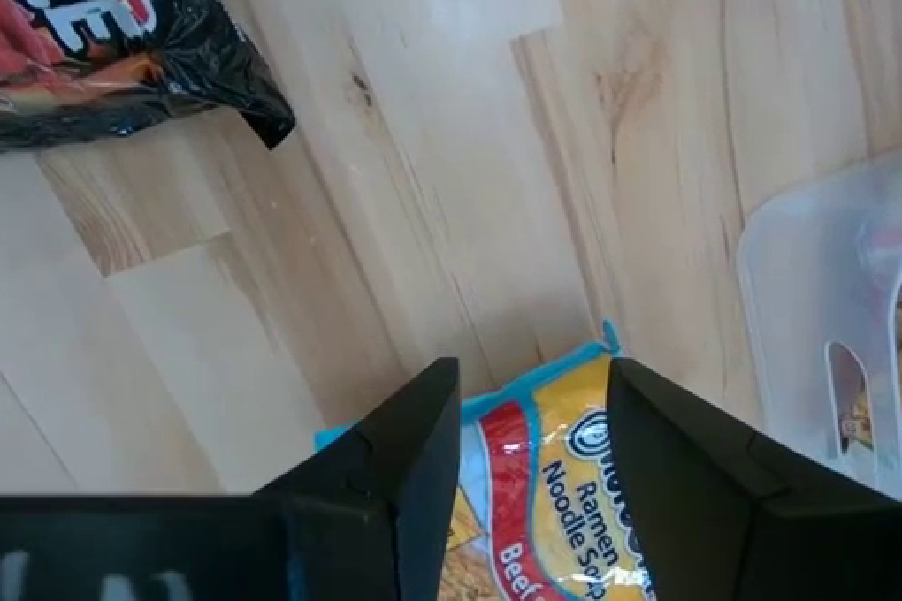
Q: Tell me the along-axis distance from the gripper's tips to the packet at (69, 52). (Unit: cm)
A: About 4.8 cm along the axis.
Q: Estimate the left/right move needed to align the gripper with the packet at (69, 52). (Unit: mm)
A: Should be 109 mm left.
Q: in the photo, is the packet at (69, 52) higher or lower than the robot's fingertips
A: The packet at (69, 52) is higher in the photo.
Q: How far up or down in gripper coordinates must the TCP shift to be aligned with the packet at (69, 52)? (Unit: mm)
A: Move 61 mm up.
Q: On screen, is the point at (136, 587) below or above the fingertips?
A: The point at (136, 587) appears below the fingertips in the photo.
